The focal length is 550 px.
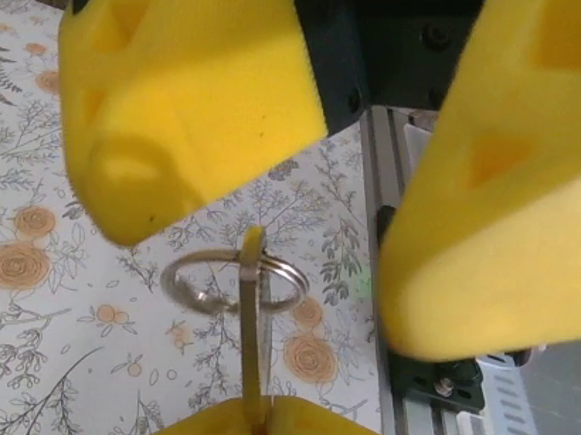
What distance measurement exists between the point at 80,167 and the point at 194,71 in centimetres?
2.4

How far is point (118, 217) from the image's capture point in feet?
0.248

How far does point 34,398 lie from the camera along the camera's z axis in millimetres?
286

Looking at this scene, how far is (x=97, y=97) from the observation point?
0.076 meters

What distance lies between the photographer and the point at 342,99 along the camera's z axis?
125 millimetres

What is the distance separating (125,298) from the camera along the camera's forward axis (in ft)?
1.163

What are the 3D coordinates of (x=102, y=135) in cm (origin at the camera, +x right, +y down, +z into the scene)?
(-2.5, -1.1, 7.2)

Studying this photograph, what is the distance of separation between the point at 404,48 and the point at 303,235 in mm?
352

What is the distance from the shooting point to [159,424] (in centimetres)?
30.4

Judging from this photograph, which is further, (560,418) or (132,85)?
(560,418)

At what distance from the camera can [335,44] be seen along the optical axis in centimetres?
11.8

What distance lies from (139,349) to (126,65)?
11.19 inches

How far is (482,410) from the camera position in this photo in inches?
15.63

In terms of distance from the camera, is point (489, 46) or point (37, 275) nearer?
point (489, 46)

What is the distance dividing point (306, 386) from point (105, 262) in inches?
6.24

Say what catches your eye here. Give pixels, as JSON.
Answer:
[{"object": "thin silver key", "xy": [252, 330]}]

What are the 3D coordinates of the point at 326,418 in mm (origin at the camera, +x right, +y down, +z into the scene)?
(5, 30, 82)

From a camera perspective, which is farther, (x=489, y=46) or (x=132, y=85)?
(x=132, y=85)
